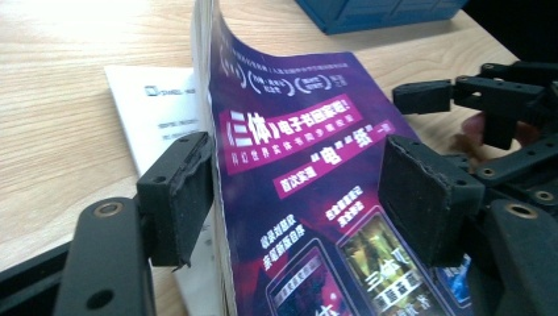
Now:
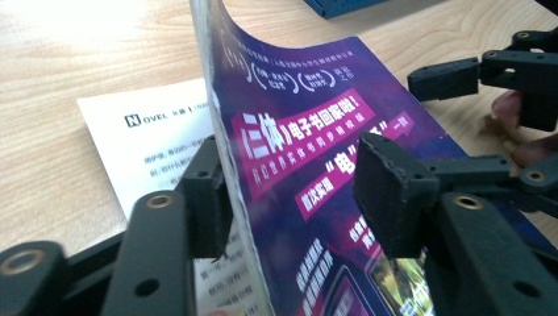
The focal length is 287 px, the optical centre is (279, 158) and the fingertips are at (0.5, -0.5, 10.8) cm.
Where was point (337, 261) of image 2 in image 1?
[309, 233]
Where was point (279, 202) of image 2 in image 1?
[256, 183]
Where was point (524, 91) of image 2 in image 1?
[487, 112]
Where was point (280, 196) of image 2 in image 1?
[258, 179]
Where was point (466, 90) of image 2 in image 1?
[441, 107]
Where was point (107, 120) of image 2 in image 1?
[129, 87]
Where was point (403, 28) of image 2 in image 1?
[392, 53]
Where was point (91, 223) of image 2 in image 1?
[104, 173]
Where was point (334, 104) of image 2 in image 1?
[327, 105]
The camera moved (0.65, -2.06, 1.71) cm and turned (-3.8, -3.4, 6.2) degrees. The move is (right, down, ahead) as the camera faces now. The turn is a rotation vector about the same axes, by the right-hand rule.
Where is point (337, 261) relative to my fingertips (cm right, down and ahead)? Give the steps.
Match in image 1: (309, 233)
Lens distortion: small
Without the rotation = (309, 233) rotated by (3.8, 3.4, -6.2) degrees = (333, 209)
Shift in y = 209 - 261 = -52 px
Pixels from centre = 209 - 158 = 51 px
Depth = (focal length · move down - pixels from centre · move ahead) / shift = (287 · (-2.06) - 51 · 1.71) / (-52) = (-591.22 - 87.21) / (-52) = -678.43 / (-52) = 13.0 cm
Right of the camera = (x - centre x) · depth / focal length = (337 - 279) · 13.0 / 287 = 2.6 cm
Down from the camera = (y - centre y) · depth / focal length = (261 - 158) · 13.0 / 287 = 4.7 cm
From the fingertips = (right, down, depth) - fingertips = (2.6, 4.7, 13.0) - (0.5, -0.5, 10.8) = (2.1, 5.2, 2.2) cm
Between the fingers? no
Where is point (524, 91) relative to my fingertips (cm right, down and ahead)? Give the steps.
Match in image 1: (487, 112)
Lens distortion: small
Without the rotation = (487, 112) rotated by (3.8, 3.4, -6.2) degrees = (510, 65)
Shift in y = 65 - 91 = -26 px
Pixels from centre = 65 - 158 = -93 px
Depth = (focal length · move down - pixels from centre · move ahead) / shift = (287 · (-2.06) - (-93) · 1.71) / (-26) = (-591.22 - (-159.03)) / (-26) = -432.19 / (-26) = 16.6 cm
Right of the camera ≈ 14.4 cm
Down from the camera ≈ -3.9 cm
From the fingertips = (right, down, depth) - fingertips = (14.4, -3.9, 16.6) - (0.5, -0.5, 10.8) = (13.9, -3.4, 5.8) cm
Between the fingers? no
